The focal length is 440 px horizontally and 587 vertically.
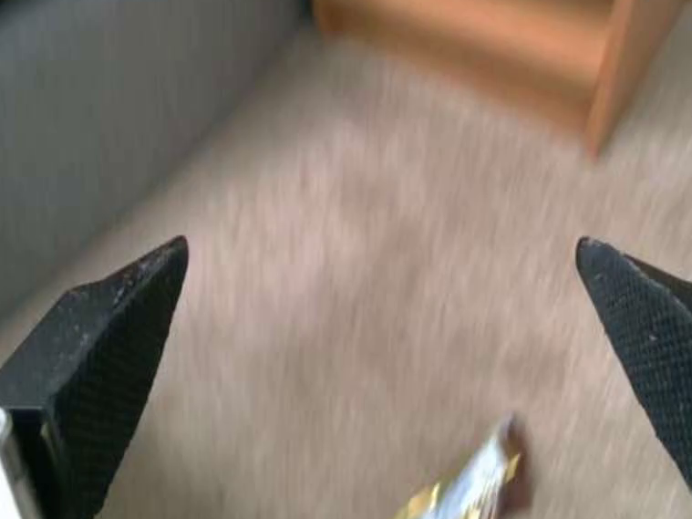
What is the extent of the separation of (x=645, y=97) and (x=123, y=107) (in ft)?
1.910

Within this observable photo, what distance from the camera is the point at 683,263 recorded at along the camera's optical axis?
382 millimetres

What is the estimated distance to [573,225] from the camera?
1.357 feet

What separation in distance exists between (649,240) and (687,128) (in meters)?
0.134

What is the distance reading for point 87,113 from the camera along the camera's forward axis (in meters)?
0.466

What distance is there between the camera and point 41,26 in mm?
429

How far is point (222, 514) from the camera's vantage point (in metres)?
0.329

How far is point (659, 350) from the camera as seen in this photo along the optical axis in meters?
0.089

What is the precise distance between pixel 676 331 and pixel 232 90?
0.594 metres

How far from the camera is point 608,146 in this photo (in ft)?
1.491

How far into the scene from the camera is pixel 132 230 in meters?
0.473

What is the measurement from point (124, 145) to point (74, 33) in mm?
98

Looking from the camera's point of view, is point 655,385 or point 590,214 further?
point 590,214

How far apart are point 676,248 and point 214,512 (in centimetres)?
42.0

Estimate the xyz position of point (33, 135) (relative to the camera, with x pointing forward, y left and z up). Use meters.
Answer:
(0.434, 0.313, 0.093)

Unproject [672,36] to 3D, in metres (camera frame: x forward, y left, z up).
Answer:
(0.528, -0.397, 0.204)

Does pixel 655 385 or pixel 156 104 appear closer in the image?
pixel 655 385

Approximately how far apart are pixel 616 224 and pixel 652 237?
0.029 m

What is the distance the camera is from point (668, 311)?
0.087 metres

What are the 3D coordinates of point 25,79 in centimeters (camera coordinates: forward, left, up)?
(42.2, 31.2, 13.1)
